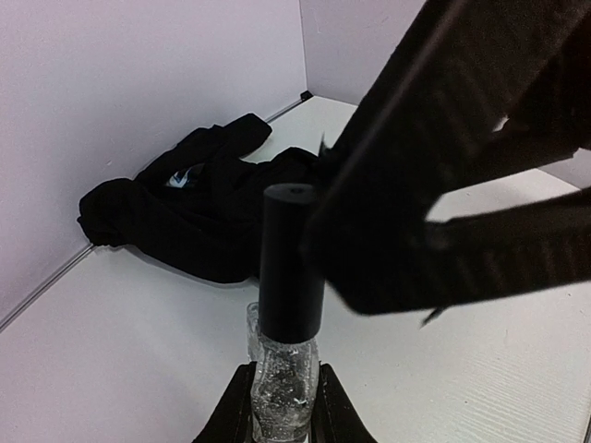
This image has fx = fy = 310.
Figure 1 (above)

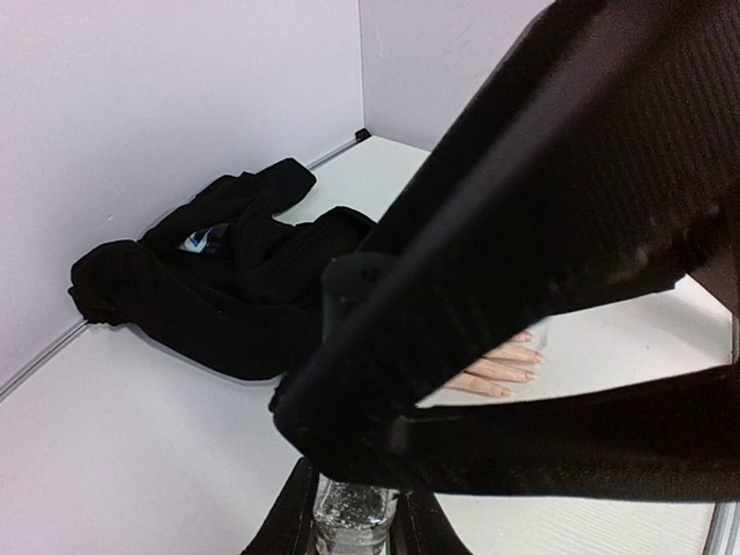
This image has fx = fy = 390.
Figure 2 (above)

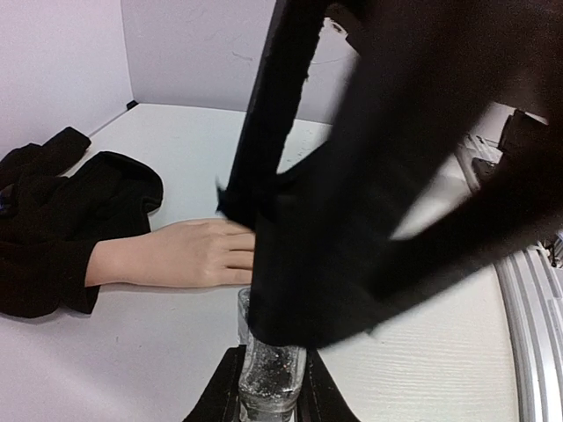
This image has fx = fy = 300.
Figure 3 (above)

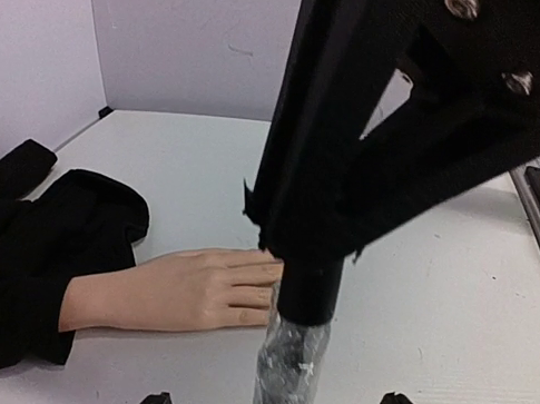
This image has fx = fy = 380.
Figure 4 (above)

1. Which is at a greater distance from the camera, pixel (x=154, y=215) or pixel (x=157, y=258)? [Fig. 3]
pixel (x=154, y=215)
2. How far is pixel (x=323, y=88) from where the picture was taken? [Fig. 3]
21.2 inches
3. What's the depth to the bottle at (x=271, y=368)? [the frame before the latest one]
2.8 inches
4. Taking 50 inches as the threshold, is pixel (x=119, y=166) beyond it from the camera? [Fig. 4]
nope
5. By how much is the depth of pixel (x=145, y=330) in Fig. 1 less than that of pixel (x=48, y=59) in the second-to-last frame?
2.3 inches
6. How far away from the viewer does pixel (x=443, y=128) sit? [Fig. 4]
2.6 inches
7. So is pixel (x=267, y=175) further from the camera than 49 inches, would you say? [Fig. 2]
nope
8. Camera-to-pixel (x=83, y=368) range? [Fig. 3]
7.8 inches
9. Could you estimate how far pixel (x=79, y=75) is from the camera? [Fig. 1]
14.5 inches
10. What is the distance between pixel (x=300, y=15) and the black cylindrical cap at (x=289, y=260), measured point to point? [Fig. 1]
30.7 inches
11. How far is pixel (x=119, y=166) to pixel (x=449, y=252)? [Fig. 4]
17.0 inches
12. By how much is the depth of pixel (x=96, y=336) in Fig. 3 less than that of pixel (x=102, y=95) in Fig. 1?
7.5 inches
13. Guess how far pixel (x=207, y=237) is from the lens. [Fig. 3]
11.0 inches
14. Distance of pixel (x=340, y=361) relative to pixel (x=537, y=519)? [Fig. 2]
12.6 inches
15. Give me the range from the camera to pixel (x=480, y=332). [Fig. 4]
10.7 inches
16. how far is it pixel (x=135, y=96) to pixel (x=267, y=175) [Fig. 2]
9.0 inches
